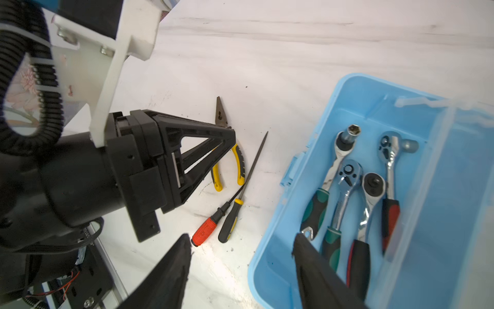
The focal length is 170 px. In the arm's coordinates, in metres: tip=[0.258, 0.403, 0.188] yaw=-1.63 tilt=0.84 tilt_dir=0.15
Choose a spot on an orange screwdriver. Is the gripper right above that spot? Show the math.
Orange screwdriver: at (204, 231)
Going straight down, the gripper lands at: (265, 224)
Offset right in the image ≈ -0.089 m
Offset up in the image ≈ -0.007 m
Image right, in the arm's axes = (cos(yaw), sin(yaw)) = (cos(-1.63), sin(-1.63)) = (-0.059, -0.998)
Image up, in the arm's axes = (-sin(yaw), cos(yaw)) = (0.998, -0.059)
Move = offset right · image right + offset up · image up = -0.089 · (-0.059, -0.998) + (-0.007) · (0.998, -0.059) = (-0.002, 0.089) m
Goal = tip + move = (0.258, 0.403) + (-0.002, 0.089) = (0.256, 0.492) m
Distance to move = √((-0.002)² + 0.089²) = 0.089 m
Lined up (within 0.02 m)? 0.089 ≥ 0.02, so no
